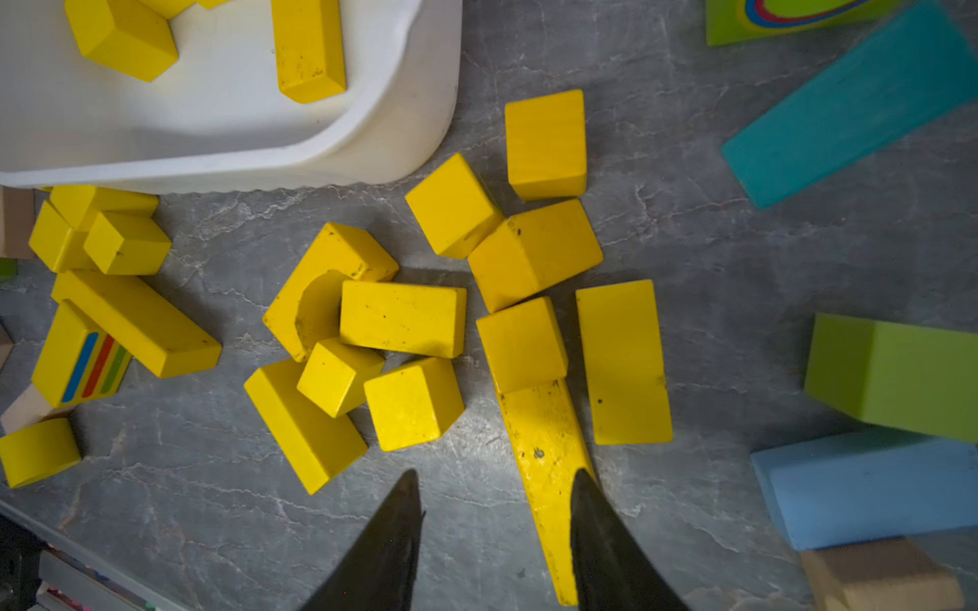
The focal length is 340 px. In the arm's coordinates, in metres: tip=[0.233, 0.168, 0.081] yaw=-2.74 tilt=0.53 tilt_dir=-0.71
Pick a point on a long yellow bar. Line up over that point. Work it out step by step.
Long yellow bar: at (540, 449)
Going straight down, the gripper lands at: (524, 424)
Offset right in the image ≈ 0.006 m
Offset up in the image ≈ -0.010 m
Image right, in the arm's axes = (cos(yaw), sin(yaw)) = (cos(-2.74), sin(-2.74)) = (-0.920, -0.391)
Image up, in the arm's axes = (-sin(yaw), cos(yaw)) = (0.391, -0.920)
Move = offset right · image right + offset up · image up = 0.006 · (-0.920, -0.391) + (-0.010) · (0.391, -0.920) = (-0.009, 0.007) m
Target = tip + move = (0.233, 0.168) + (-0.009, 0.007) = (0.224, 0.175) m
Length of the move = √((-0.009)² + 0.007²) = 0.011 m
Lined up to begin with (within 0.02 m)? 0.011 < 0.02, so yes
